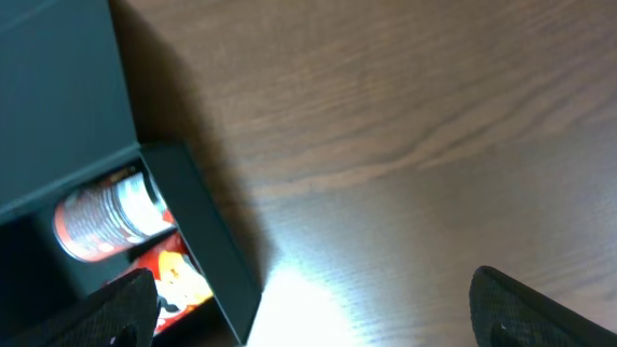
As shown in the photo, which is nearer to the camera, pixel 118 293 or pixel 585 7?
pixel 118 293

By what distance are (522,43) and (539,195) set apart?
144 mm

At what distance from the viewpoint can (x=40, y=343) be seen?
0.201ft

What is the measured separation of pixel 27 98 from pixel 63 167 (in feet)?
0.276

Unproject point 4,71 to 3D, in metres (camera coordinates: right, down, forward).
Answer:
(-0.278, -0.093, 0.315)

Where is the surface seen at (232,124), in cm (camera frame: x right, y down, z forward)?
(-7.3, -4.7, 33.7)

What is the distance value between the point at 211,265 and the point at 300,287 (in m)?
0.108

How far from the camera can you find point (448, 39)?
314 millimetres

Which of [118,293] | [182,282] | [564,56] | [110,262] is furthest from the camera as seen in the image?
[110,262]

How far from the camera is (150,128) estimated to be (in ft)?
1.117

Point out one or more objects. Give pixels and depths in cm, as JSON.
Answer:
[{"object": "container", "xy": [200, 243], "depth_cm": 29.0}]

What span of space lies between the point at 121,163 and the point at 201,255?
0.098 meters

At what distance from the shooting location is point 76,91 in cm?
28.8

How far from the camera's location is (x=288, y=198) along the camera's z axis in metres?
0.347

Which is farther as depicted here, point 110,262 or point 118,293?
point 110,262

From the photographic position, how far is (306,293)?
1.191 ft

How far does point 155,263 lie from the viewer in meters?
0.294

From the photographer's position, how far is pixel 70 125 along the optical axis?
11.00 inches
